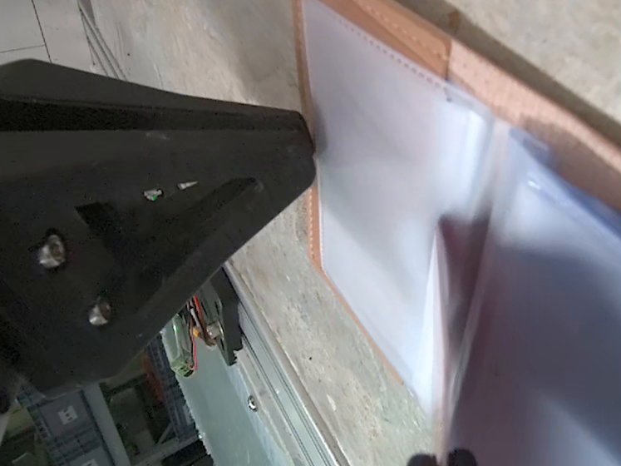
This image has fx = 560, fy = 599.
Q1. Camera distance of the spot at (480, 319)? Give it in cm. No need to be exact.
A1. 11

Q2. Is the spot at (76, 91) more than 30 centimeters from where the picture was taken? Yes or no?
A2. No

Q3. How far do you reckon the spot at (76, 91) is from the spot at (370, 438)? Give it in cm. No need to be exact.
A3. 16

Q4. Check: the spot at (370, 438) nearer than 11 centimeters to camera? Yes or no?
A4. No

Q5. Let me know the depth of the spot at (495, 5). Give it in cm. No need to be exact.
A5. 9

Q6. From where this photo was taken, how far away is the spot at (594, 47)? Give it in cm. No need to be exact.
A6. 7

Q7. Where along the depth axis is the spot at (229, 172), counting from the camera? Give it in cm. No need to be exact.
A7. 15

